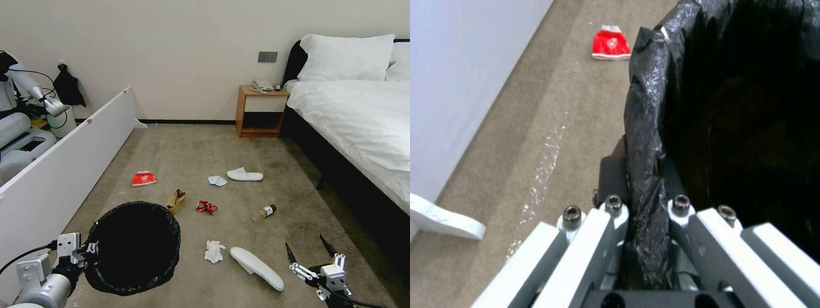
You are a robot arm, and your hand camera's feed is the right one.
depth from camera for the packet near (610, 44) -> It's roughly 87.2 centimetres from the lens.
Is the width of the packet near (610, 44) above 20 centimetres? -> no
